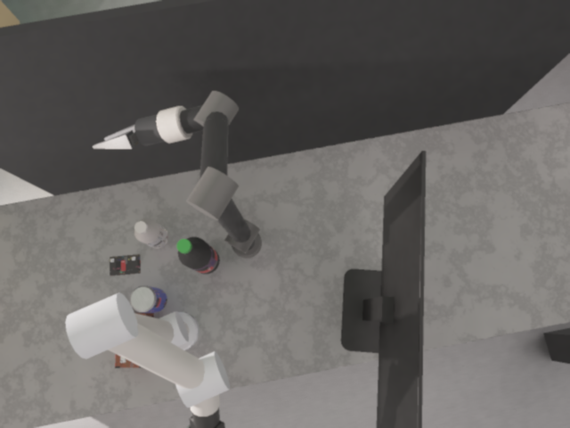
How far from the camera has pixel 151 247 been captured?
1.349 meters

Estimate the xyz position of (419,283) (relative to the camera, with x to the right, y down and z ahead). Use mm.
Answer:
(239, 125, 856)

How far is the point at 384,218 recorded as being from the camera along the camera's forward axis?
122.8 cm

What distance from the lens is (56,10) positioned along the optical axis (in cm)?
224.7

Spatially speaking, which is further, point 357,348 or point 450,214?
point 450,214

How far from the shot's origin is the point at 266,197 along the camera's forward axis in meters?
1.377

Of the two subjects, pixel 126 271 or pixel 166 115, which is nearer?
pixel 166 115

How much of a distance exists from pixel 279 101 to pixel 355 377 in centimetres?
112.8

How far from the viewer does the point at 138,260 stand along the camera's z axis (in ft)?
4.399

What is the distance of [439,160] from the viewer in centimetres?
139.8

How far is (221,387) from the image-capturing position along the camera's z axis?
3.015 ft

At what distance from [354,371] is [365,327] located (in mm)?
703

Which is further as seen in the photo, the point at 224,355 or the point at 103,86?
the point at 224,355

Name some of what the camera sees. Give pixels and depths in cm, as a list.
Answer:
- can [148, 299]: 120.0 cm
- card [125, 265]: 133.9 cm

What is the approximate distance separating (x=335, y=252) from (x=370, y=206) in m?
0.169

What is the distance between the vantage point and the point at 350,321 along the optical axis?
4.253 ft

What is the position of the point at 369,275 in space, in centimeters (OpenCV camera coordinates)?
(23.1, 17.0, 132.1)

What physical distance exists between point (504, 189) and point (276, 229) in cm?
66.5
